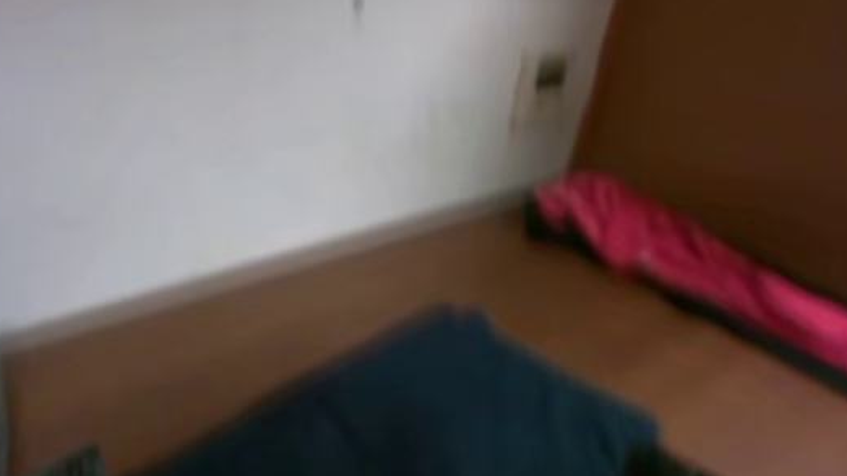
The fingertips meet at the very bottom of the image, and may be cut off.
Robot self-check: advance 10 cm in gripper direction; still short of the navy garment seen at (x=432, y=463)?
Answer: yep
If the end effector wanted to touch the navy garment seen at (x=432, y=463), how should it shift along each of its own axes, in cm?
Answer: right 6.1 cm, then down 28.8 cm, then forward 29.0 cm
